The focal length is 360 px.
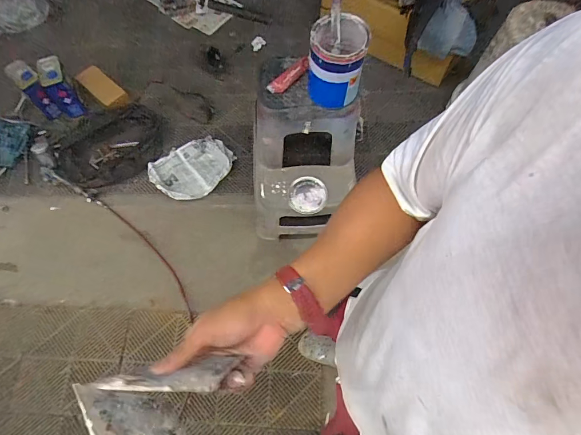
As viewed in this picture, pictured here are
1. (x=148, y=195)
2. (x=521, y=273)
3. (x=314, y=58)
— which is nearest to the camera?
(x=521, y=273)

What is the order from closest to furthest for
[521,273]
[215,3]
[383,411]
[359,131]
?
[521,273] < [383,411] < [359,131] < [215,3]

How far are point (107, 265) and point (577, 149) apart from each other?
1690mm

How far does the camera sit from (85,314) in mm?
1476

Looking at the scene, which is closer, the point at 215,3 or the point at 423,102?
the point at 423,102

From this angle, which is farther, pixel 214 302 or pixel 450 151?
pixel 214 302

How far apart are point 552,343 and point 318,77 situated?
100.2 cm

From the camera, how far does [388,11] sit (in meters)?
1.924

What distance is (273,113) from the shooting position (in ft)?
3.927

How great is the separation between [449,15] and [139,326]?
6.380ft

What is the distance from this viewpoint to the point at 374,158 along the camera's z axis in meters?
1.791

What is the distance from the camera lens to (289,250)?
1.646 metres

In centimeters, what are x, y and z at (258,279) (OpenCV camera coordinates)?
(-15.2, 29.0, 163.6)

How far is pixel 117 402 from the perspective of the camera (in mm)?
308

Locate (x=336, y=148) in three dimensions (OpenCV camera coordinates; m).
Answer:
(0.169, -0.255, 1.351)

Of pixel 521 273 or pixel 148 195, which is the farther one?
pixel 148 195

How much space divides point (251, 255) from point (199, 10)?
1.520 meters

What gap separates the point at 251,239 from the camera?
1.675 m

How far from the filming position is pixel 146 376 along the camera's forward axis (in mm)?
335

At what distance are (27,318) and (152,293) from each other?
498mm

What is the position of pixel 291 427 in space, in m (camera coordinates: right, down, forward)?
(0.002, 0.791, 1.308)

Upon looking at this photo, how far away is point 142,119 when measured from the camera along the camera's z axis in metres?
1.749

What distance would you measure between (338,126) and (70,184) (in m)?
1.291
